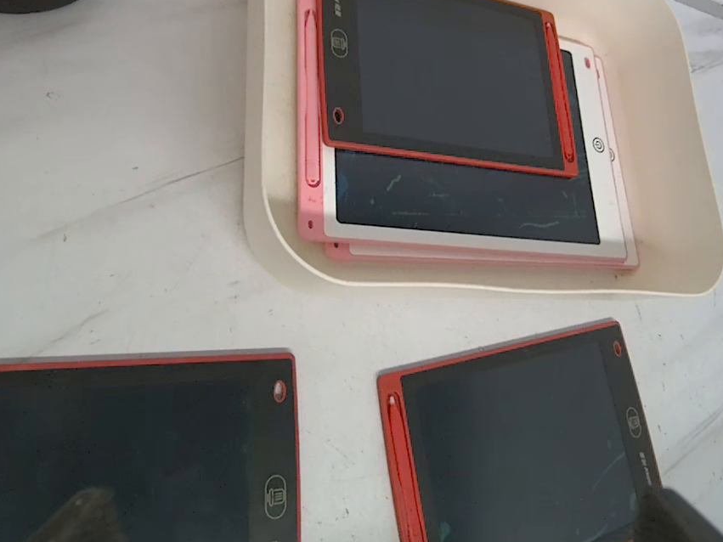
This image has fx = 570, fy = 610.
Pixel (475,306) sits 16.6in from the camera.
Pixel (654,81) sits 18.9in from the camera.
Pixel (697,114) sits 17.9in from the camera.
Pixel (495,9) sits 17.7in from the camera.
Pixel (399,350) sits 15.3in from the camera.
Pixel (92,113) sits 12.8in from the camera.
